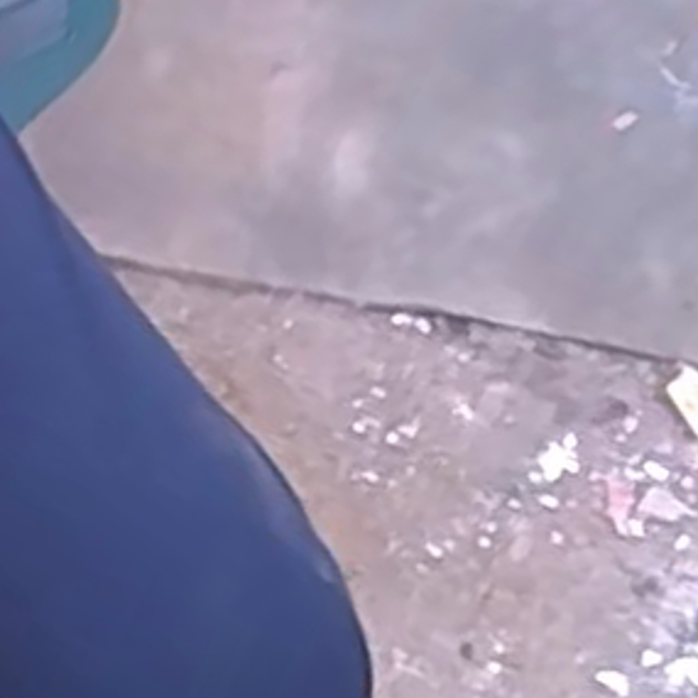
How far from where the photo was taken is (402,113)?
1.215 m

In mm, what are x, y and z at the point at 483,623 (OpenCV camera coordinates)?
(91, 187, 1110)

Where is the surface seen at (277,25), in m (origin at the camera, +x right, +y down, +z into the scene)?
(-0.055, -0.251, 1.226)

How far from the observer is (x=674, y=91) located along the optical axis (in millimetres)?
1263

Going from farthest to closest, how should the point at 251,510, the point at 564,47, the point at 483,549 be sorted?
the point at 564,47
the point at 483,549
the point at 251,510

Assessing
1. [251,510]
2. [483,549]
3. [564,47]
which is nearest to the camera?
[251,510]

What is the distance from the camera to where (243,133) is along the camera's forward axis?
1185 millimetres

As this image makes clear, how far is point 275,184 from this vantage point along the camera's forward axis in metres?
1.173

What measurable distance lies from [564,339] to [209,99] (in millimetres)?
319

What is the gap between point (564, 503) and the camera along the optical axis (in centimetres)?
114.8

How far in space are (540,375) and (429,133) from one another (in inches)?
8.22

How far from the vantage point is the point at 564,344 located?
118.6 cm

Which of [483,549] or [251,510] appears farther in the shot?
[483,549]

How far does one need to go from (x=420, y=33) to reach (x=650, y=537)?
424 mm

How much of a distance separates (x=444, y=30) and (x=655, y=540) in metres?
0.426

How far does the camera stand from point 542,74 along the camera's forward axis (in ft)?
4.128

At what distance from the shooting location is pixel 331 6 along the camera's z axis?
124.2cm

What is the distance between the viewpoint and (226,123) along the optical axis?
3.890ft

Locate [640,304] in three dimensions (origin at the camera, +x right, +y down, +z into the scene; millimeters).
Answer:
(215, -33, 1193)

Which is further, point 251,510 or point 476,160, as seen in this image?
point 476,160

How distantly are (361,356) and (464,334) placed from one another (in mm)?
79

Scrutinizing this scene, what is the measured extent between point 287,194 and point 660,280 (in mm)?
285

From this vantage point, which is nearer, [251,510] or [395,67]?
[251,510]
